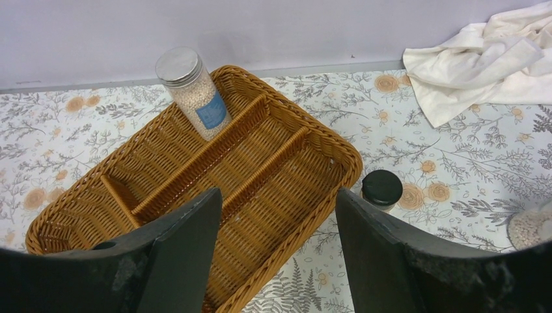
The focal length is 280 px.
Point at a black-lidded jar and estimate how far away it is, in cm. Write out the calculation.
Location: (382, 185)
Opposite edges: (364, 177), (399, 199)
Size in the image = √((399 - 364)² + (199 - 177)²) = 41 px
Physical size ≈ 4.1 cm
Depth = focal length × physical size / size in the image = 280 × 4.1 / 41 = 28.0 cm
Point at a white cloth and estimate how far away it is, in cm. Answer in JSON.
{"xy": [489, 66], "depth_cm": 37.0}
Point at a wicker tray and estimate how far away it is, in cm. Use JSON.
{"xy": [278, 162], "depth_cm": 40.6}
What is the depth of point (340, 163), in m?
0.407
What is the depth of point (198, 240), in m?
0.110
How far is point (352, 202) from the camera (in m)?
0.117
